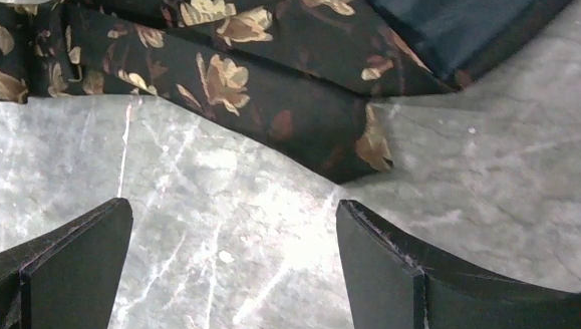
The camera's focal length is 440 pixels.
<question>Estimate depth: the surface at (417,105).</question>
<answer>16 cm</answer>
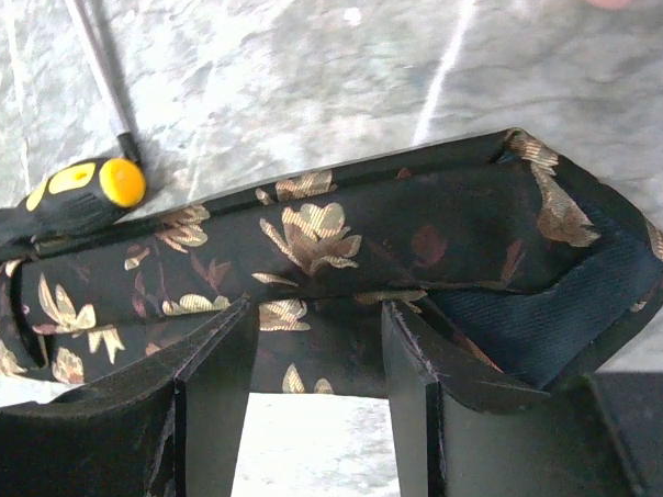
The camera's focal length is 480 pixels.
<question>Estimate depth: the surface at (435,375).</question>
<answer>8 cm</answer>
